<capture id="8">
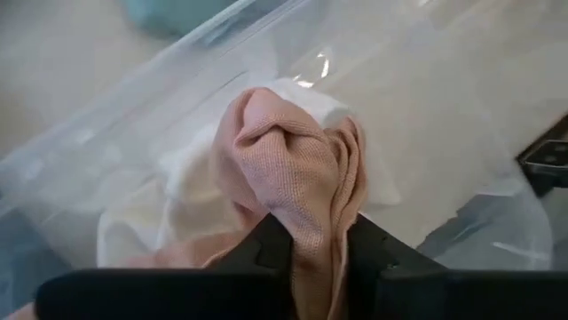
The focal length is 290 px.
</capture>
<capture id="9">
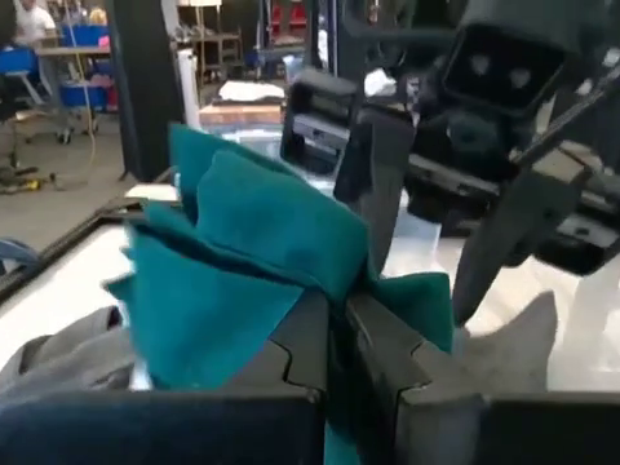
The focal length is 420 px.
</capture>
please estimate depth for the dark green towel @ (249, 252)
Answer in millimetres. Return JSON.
{"answer_mm": 106}
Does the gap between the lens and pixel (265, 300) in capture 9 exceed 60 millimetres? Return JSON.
{"answer": true}
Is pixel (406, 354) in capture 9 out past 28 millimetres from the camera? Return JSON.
{"answer": true}
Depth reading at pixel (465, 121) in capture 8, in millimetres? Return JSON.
{"answer_mm": 316}
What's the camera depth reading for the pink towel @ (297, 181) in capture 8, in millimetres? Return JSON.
{"answer_mm": 80}
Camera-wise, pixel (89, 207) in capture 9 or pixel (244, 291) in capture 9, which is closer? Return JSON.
{"answer": "pixel (244, 291) in capture 9"}
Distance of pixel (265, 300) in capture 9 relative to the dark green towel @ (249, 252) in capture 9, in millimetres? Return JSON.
{"answer_mm": 13}
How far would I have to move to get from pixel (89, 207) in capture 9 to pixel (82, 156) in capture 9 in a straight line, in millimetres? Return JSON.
{"answer_mm": 1538}
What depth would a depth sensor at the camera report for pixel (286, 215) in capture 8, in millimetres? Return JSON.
{"answer_mm": 80}
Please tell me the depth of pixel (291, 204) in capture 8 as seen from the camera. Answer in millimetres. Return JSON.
{"answer_mm": 79}
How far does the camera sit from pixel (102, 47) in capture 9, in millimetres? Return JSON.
{"answer_mm": 4370}
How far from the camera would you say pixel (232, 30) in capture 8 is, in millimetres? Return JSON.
{"answer_mm": 252}
